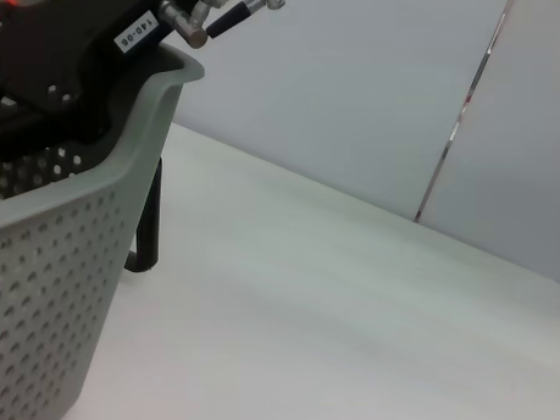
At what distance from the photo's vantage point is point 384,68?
848 millimetres

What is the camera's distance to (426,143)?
86.0cm

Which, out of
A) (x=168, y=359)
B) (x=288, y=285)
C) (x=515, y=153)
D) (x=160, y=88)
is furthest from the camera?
(x=515, y=153)

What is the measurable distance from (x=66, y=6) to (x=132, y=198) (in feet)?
0.309

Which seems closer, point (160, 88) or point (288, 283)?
point (160, 88)

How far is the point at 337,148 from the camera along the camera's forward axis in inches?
35.03

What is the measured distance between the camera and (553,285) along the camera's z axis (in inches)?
33.59

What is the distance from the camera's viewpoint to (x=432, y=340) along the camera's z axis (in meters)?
0.613

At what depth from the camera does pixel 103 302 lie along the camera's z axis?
1.117 ft

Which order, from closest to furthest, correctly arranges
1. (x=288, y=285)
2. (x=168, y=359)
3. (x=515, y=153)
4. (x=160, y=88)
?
(x=160, y=88) → (x=168, y=359) → (x=288, y=285) → (x=515, y=153)

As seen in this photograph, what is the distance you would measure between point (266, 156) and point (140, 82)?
55.0 centimetres

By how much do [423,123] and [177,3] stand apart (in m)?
0.551

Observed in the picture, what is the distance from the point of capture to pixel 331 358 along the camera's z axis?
53.1 centimetres

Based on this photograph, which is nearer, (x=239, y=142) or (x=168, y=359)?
(x=168, y=359)

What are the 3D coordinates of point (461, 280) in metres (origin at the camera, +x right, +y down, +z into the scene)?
(0.188, 0.073, 0.765)

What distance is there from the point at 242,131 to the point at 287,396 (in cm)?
49.7

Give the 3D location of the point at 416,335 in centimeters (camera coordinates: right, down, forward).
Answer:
(11.3, 10.4, 61.3)

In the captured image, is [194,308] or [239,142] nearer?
[194,308]

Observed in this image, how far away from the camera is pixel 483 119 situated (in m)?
0.837

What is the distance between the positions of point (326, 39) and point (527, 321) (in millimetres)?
383

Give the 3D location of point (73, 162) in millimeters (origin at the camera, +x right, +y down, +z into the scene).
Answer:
(-107, -25, 394)

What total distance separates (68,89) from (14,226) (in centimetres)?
10.6

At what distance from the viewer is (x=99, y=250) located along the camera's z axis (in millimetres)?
307
